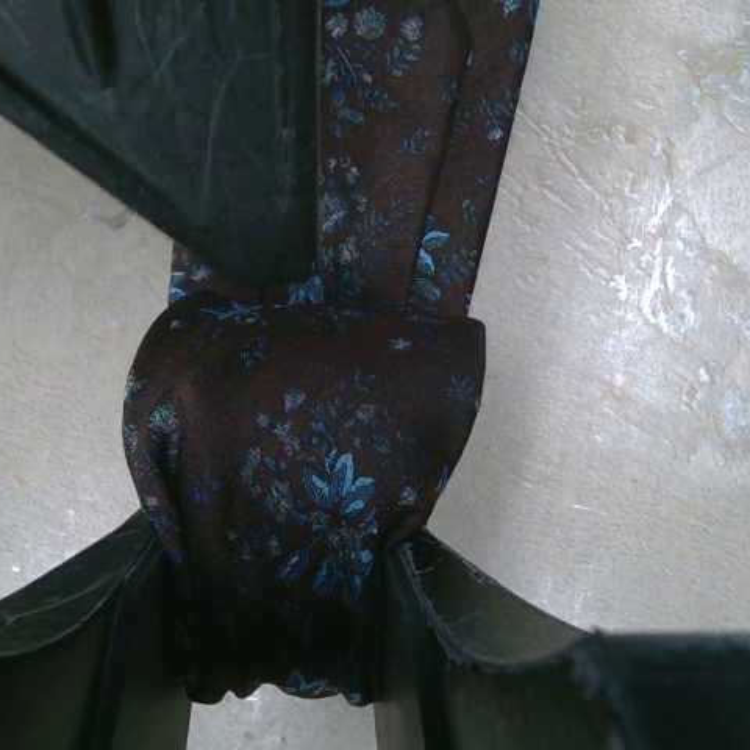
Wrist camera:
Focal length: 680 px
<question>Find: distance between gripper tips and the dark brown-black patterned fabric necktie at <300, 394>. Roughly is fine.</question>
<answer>4 centimeters</answer>
